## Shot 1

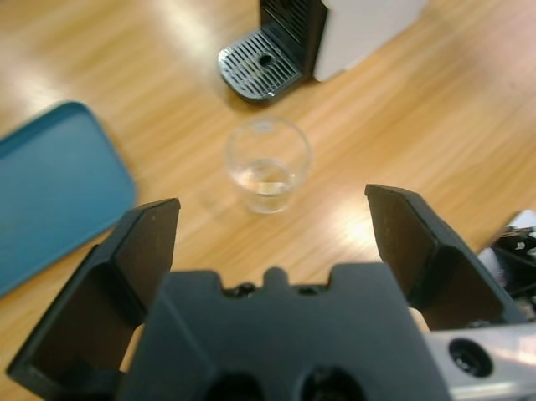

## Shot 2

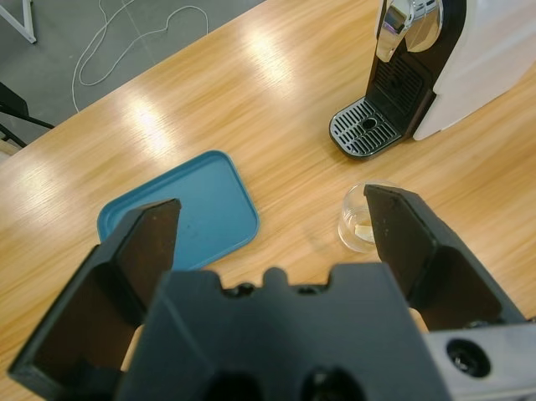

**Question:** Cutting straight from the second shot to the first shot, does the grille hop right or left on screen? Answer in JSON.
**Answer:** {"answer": "left"}

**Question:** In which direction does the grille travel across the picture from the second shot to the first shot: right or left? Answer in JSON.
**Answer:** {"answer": "left"}

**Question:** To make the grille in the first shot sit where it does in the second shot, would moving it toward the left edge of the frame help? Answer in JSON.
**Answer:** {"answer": "no"}

